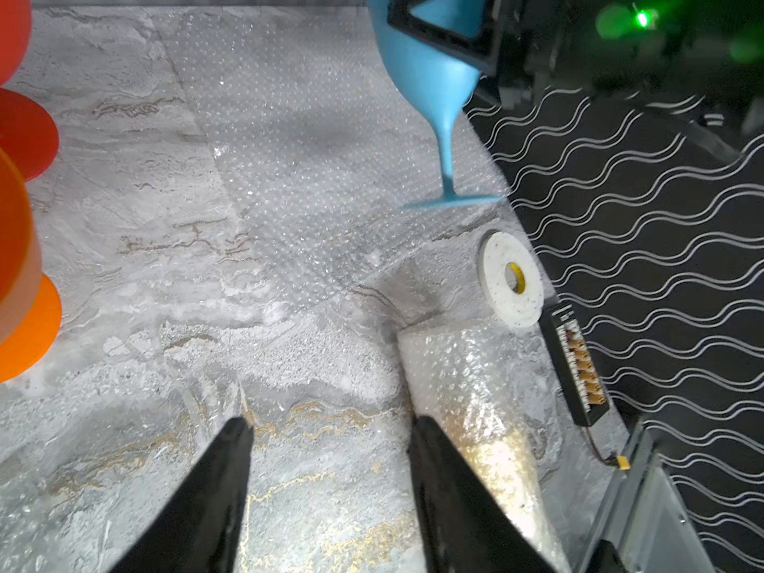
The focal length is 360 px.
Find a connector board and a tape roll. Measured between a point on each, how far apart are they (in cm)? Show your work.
Connector board: at (579, 373), depth ≈ 49.4 cm
Tape roll: at (511, 280), depth ≈ 50.3 cm
Offset in the image plane ≈ 14.7 cm
Depth offset = 50.3 − 49.4 = 0.9 cm
Straight-line distance = √(offset in the image plane² + depth offset²) = √(14.7² + 0.9²) = 14.7 cm
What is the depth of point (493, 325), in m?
0.46
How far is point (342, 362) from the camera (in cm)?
34.3
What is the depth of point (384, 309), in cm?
38.6
